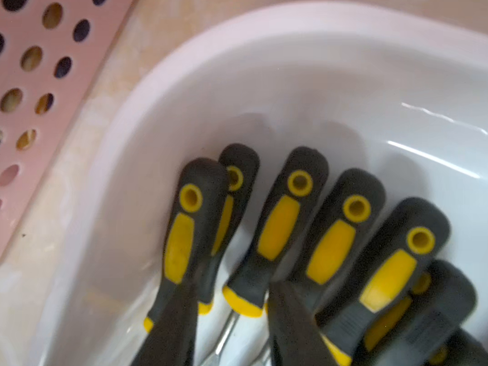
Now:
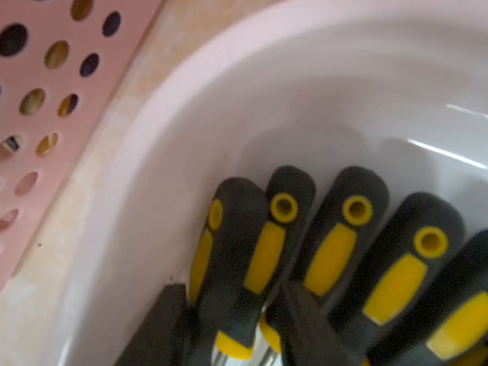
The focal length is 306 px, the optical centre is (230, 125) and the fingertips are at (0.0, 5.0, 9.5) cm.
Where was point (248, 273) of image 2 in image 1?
[214, 243]
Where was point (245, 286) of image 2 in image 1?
[211, 254]
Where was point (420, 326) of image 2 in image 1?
[356, 285]
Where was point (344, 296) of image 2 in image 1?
[295, 264]
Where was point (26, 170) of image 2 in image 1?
[7, 163]
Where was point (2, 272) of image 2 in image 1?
out of view
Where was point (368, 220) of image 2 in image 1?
[309, 191]
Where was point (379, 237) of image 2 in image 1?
[321, 207]
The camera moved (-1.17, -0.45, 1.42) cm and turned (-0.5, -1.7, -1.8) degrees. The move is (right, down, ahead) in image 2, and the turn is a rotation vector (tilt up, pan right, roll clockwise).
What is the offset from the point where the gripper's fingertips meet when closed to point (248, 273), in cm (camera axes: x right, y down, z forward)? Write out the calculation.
Same point in image 1: (214, 243)
Lens distortion: small
Corrected for the turn = (214, 243) rotated by (0.5, 1.7, 1.8) degrees = (219, 239)
Parallax in y = 239 - 273 = -34 px
Pixels from centre = 239 - 125 = 114 px
Depth = (focal length · move down - pixels from centre · move ahead) / parallax = (306 · (-0.45) - 114 · 1.42) / (-34) = (-137.7 - 161.88) / (-34) = -299.58 / (-34) = 8.8 cm
Right of the camera ≈ 0.5 cm
Down from the camera ≈ 4.0 cm
Offset = (right, down, depth) - fingertips = (0.5, 4.0, 8.8) - (0.0, 5.0, 9.5) = (0.5, -1.0, -0.7) cm
Would closing now pinch that exact spot? maybe
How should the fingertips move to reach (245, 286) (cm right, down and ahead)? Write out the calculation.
Same point in image 1: (211, 254)
Lens distortion: small
Corrected for the turn = (211, 254) rotated by (0.5, 1.7, 1.8) degrees = (216, 250)
Parallax in y = 250 - 286 = -36 px
Pixels from centre = 250 - 125 = 125 px
Depth = (focal length · move down - pixels from centre · move ahead) / parallax = (306 · (-0.45) - 125 · 1.42) / (-36) = (-137.7 - 177.5) / (-36) = -315.2 / (-36) = 8.8 cm
Right of the camera ≈ 0.4 cm
Down from the camera ≈ 4.3 cm
Offset = (right, down, depth) - fingertips = (0.4, 4.3, 8.8) - (0.0, 5.0, 9.5) = (0.4, -0.7, -0.7) cm
Would closing now pinch that exact spot? yes
